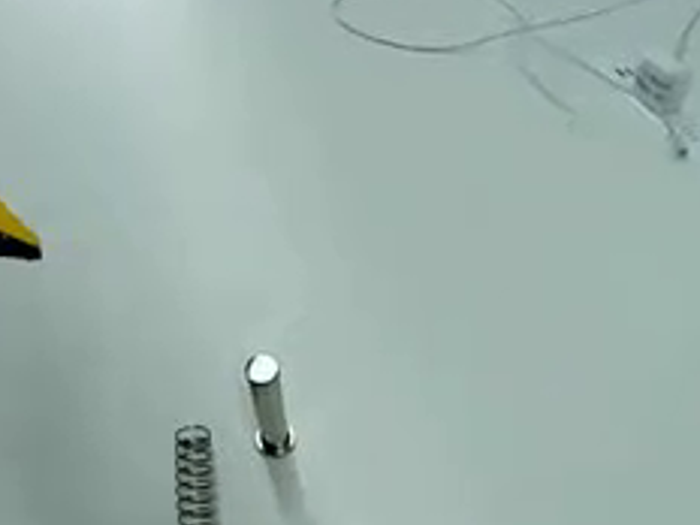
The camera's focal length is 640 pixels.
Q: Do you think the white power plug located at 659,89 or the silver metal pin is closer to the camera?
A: The silver metal pin.
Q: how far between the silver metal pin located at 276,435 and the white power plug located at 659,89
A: About 36.5 centimeters.
